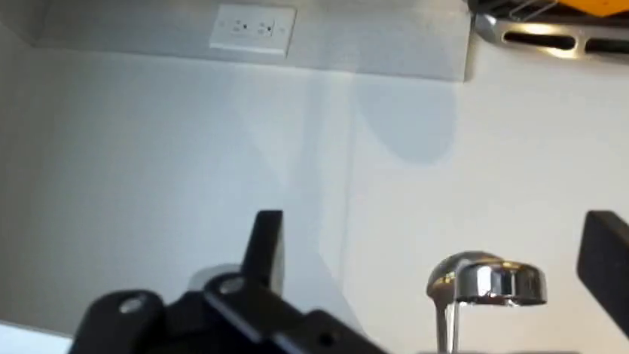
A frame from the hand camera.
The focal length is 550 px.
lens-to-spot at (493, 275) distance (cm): 40
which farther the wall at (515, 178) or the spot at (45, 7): spot at (45, 7)
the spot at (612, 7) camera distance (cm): 63
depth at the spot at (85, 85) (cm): 90
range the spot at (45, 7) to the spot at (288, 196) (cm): 54
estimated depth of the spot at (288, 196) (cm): 78
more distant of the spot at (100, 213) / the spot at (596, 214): spot at (100, 213)
